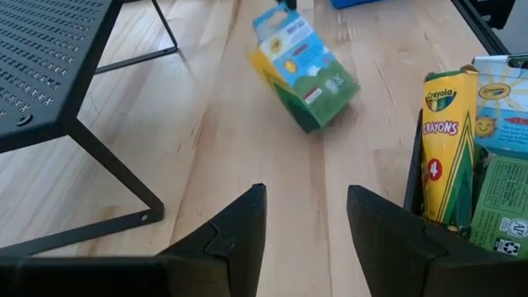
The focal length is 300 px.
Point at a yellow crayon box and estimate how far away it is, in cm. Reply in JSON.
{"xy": [449, 86], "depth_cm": 19.0}
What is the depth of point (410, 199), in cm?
19.1
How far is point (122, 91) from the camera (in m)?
0.435
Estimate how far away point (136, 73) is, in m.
0.458
